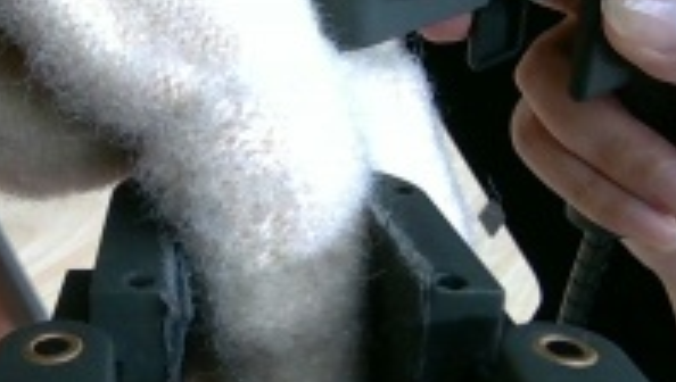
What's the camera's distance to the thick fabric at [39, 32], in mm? About 70 millimeters
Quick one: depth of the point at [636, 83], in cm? About 20 centimeters
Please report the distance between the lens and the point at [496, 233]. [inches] About 27 inches
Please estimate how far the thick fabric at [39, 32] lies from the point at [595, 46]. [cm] About 13 centimeters
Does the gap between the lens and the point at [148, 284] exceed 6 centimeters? Yes
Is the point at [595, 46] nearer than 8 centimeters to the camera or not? No
